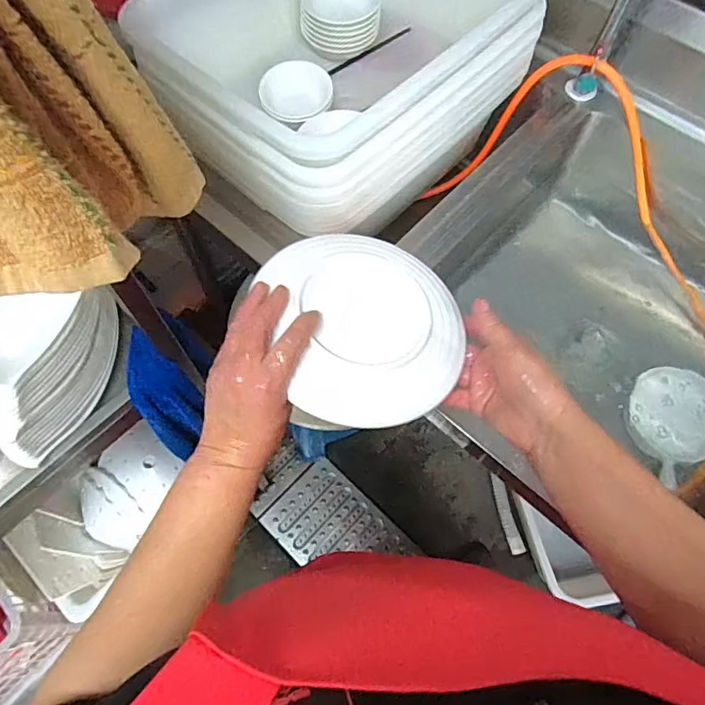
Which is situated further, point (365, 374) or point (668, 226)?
point (668, 226)

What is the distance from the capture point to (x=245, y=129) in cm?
61.4

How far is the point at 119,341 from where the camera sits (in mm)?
632

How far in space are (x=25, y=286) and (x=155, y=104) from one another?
0.174 meters

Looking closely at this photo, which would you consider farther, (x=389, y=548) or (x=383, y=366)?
(x=389, y=548)

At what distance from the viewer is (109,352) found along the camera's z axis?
60.4 centimetres

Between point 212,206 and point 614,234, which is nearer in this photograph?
point 212,206

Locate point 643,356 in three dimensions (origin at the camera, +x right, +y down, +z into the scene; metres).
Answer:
(0.461, 0.007, 0.784)

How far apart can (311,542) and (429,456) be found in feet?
1.263

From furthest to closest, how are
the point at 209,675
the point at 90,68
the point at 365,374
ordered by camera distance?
the point at 365,374
the point at 90,68
the point at 209,675

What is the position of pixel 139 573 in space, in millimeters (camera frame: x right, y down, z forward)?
(-149, 155, 346)

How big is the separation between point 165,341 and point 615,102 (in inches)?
30.95

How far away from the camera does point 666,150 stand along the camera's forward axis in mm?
825

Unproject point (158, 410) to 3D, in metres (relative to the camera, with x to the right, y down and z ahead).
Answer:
(-0.253, 0.075, 0.644)

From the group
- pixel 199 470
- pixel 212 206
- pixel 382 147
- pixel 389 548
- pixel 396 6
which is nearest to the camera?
pixel 199 470

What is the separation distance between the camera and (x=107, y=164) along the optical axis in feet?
1.177

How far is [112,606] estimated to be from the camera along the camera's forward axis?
33.3cm

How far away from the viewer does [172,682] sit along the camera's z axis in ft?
0.683

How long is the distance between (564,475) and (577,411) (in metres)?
0.049

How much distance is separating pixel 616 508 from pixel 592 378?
50.1cm

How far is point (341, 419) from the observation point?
417 mm

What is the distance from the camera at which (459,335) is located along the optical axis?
456mm

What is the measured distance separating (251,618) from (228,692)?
0.054m
